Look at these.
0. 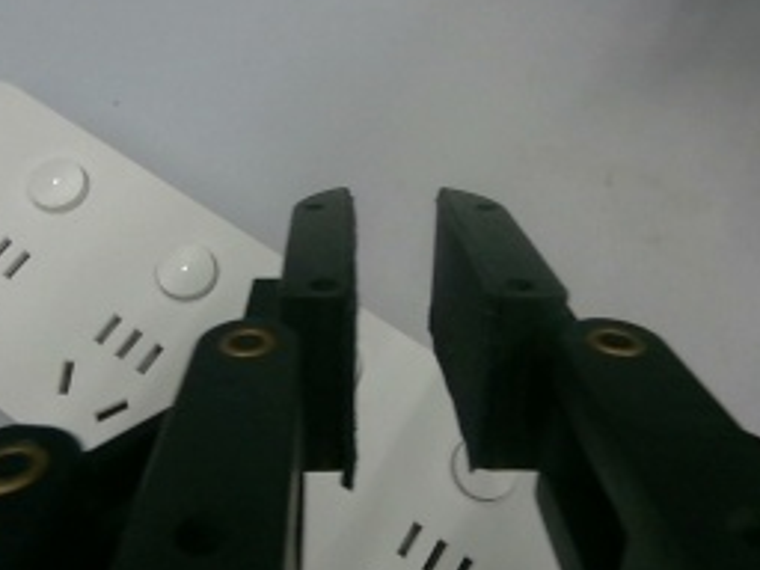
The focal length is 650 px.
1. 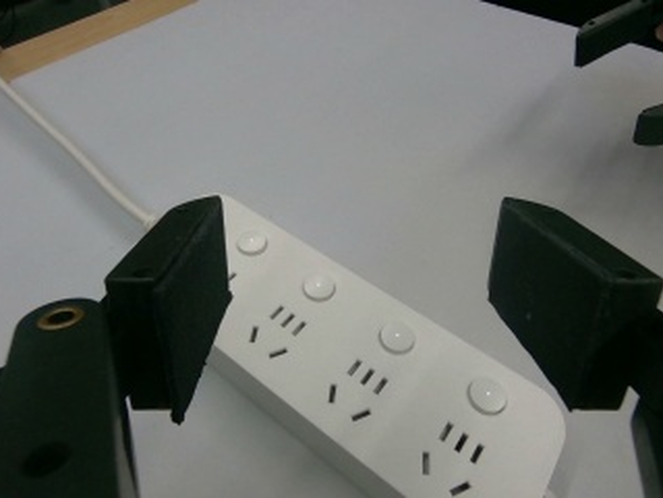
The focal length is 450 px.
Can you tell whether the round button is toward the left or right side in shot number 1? Right
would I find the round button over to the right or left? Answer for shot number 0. Left
